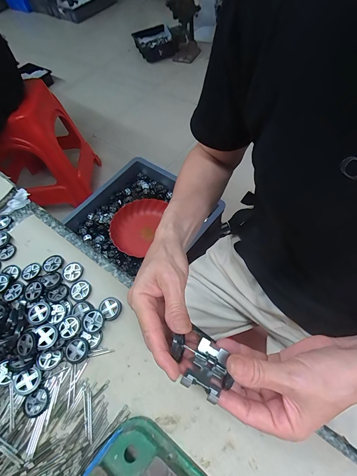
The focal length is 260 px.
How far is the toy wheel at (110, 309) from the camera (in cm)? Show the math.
Endpoints: (110, 297), (110, 321)
True span ≈ 2.9 cm
Span in the image = 321 − 297 = 24 px
Distance from the camera = focal length × true span / span in the image = 260 × 2.9 / 24 = 31.4 cm
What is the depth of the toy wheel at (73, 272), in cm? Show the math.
Endpoints: (62, 272), (83, 272)
True span ≈ 2.8 cm
Span in the image = 83 − 62 = 21 px
Distance from the camera = focal length × true span / span in the image = 260 × 2.8 / 21 = 34.7 cm
